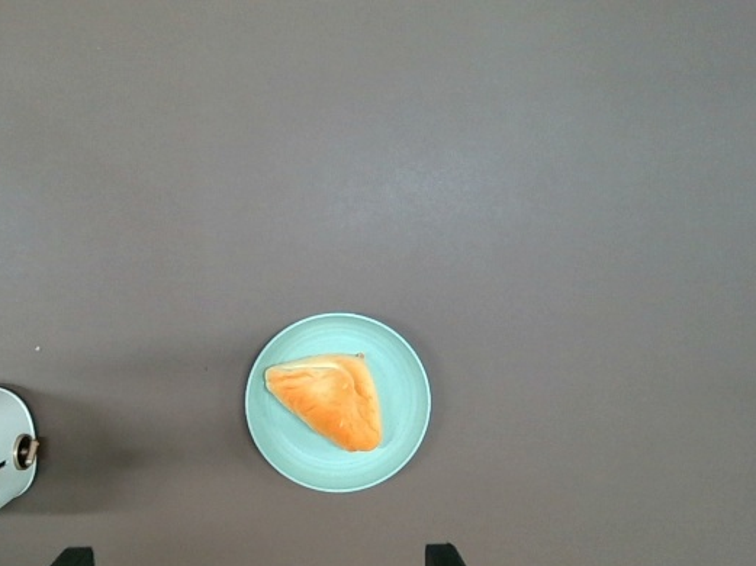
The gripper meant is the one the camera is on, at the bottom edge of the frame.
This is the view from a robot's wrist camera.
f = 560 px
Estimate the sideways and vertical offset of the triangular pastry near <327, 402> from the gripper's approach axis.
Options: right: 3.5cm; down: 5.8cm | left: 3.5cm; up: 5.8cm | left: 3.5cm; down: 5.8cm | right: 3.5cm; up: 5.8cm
right: 3.5cm; down: 5.8cm
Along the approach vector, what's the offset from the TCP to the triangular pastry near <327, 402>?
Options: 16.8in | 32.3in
16.8in
